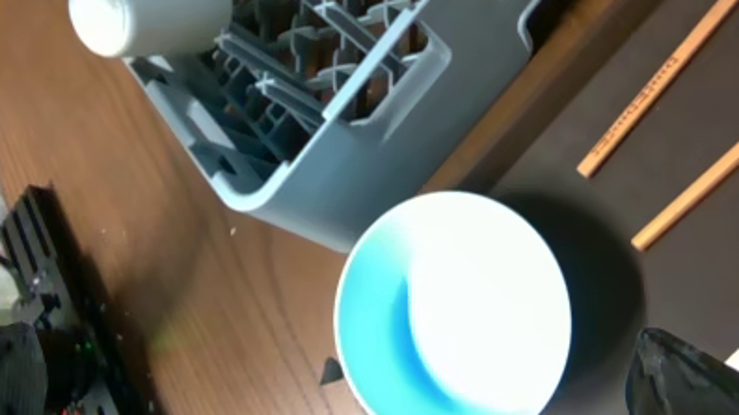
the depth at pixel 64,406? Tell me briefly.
It's roughly 44 centimetres from the lens.
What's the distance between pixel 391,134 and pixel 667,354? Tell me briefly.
Around 24 centimetres.
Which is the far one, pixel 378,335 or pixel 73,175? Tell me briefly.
Pixel 73,175, it's more distant.
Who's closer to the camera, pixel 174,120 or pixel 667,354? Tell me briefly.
Pixel 667,354 is nearer.
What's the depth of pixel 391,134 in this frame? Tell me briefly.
That's 32 centimetres.
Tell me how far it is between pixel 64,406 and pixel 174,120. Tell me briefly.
About 25 centimetres apart.
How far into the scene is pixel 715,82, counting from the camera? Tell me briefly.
It's about 30 centimetres away.
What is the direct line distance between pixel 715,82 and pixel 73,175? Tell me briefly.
Best guess: 52 centimetres.
